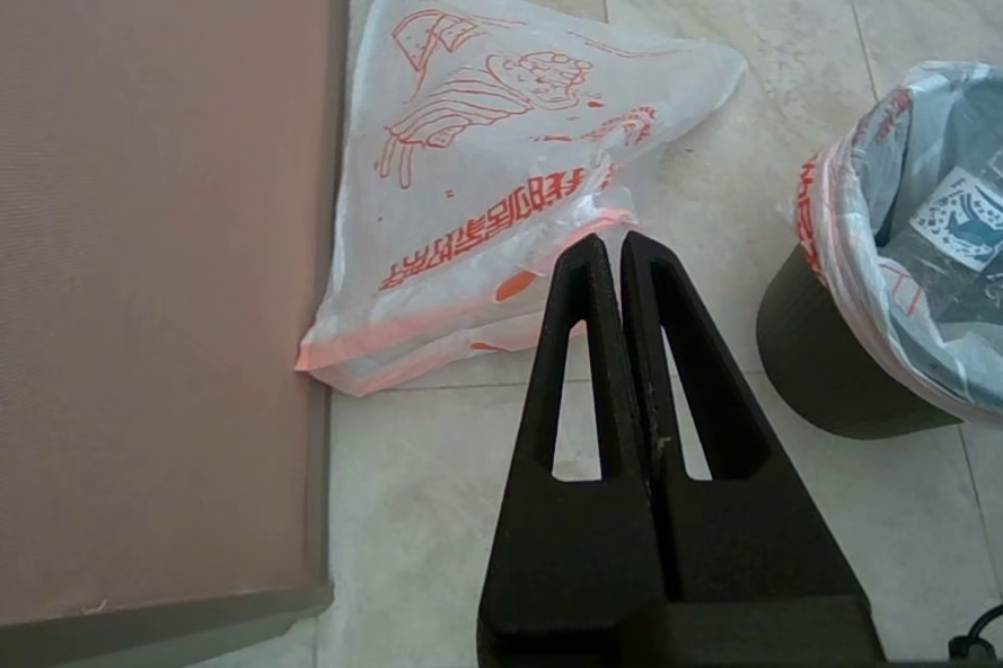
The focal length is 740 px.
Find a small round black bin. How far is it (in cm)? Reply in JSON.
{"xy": [825, 372], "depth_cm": 61.8}
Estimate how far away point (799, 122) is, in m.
0.850
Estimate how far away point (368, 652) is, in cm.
60.0
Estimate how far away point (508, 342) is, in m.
0.641
